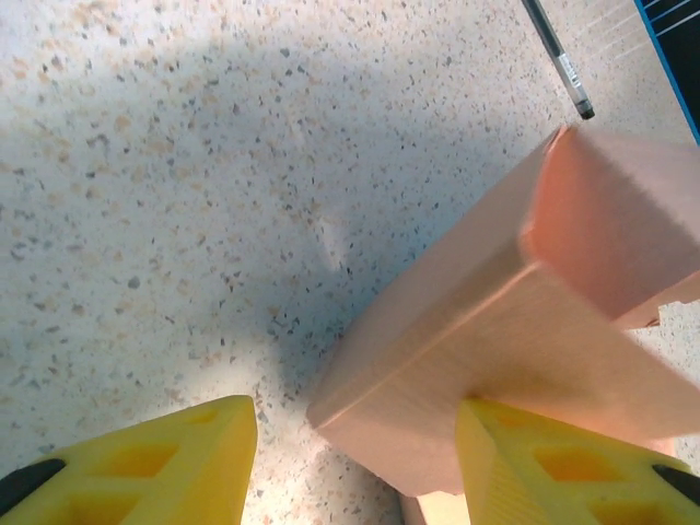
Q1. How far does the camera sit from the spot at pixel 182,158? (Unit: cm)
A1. roughly 13.9 cm

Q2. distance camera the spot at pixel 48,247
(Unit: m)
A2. roughly 0.113 m

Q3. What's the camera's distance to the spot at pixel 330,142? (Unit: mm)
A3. roughly 177 mm

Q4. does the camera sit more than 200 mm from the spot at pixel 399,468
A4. no

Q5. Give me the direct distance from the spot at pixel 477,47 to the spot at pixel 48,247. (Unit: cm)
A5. roughly 25.1 cm

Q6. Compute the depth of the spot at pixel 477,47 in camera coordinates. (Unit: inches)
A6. roughly 10.2 in

